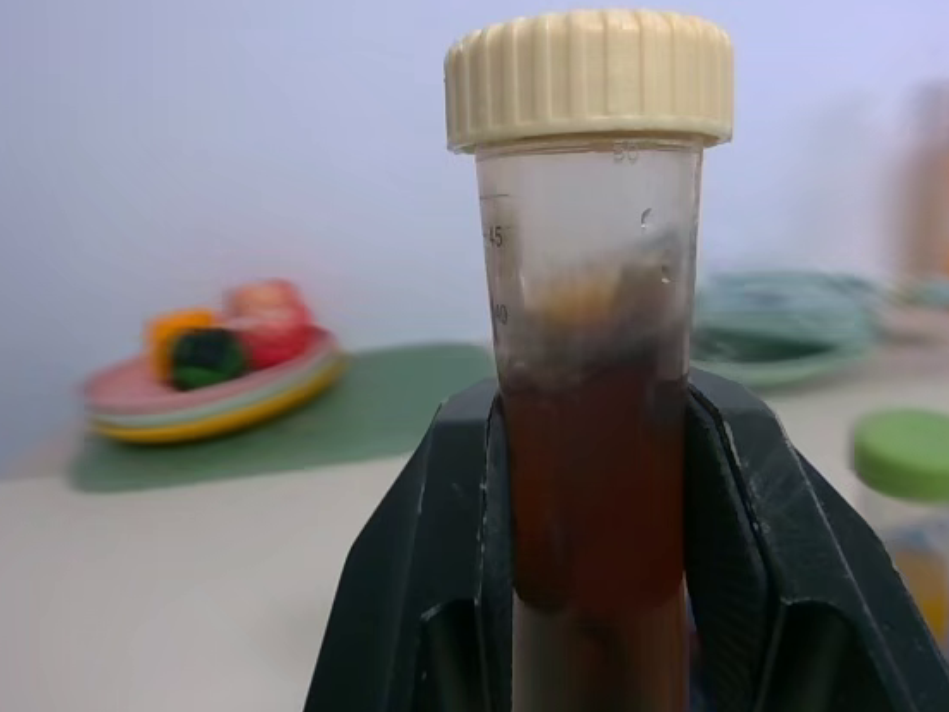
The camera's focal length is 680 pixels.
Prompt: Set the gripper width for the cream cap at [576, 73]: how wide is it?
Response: The cream cap at [576, 73] measures 11 millimeters across.

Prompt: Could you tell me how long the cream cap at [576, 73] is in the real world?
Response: End to end, the cream cap at [576, 73] spans about 31 millimeters.

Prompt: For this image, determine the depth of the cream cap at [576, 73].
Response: The range from the camera to the cream cap at [576, 73] is 66 millimeters.

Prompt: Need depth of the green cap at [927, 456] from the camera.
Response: The green cap at [927, 456] appears at a camera distance of 173 millimeters.

